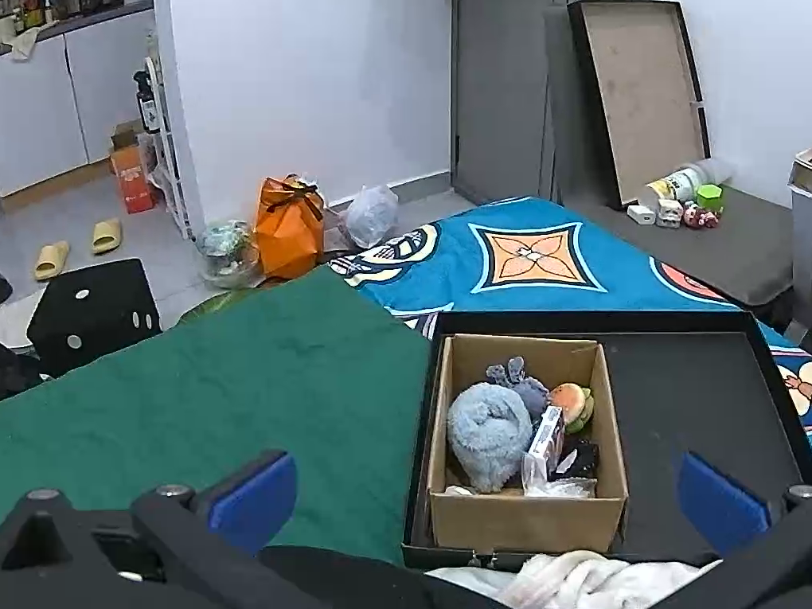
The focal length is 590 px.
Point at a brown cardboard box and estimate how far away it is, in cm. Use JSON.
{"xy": [487, 524], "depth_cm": 44.7}
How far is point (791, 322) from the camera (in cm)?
104.2
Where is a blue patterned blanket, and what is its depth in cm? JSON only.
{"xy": [518, 254], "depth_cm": 91.5}
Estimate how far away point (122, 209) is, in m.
2.011
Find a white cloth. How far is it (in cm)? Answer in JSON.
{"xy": [579, 581], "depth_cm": 41.9}
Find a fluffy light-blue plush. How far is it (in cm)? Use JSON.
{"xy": [487, 423], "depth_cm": 53.0}
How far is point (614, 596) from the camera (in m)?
0.410
